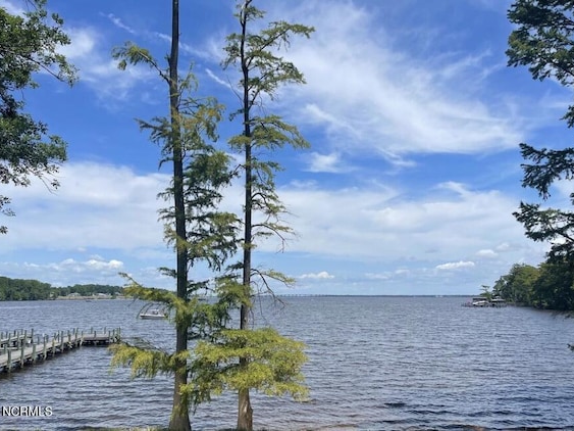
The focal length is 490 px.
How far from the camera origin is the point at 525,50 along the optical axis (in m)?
16.3

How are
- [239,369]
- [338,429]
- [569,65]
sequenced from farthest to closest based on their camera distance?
[338,429] → [569,65] → [239,369]

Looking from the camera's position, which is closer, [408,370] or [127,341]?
[127,341]

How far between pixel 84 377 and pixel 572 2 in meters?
33.8

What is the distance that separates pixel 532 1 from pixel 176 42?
12181 mm

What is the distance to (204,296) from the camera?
12.7 metres

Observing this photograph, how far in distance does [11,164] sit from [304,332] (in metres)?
60.5

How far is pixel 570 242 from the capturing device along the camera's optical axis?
15824 millimetres

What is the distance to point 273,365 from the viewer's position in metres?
12.2

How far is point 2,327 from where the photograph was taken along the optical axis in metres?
77.1

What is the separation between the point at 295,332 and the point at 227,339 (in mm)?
56995

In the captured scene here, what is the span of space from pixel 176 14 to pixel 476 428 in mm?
18697

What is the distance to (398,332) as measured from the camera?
70.0 m

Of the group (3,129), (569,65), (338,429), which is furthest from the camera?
(338,429)

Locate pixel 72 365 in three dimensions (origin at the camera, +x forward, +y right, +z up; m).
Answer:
(38.36, -16.90, -11.78)

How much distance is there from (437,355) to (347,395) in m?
19.8

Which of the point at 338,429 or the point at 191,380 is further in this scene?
the point at 338,429

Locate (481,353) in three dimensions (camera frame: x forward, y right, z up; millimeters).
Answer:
(45929, 18377, -13038)

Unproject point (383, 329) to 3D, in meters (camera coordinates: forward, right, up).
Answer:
(75.83, 15.09, -17.72)

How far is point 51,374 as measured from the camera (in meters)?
34.2

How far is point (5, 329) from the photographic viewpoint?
2830 inches

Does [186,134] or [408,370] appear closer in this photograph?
[186,134]

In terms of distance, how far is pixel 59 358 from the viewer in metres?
41.6
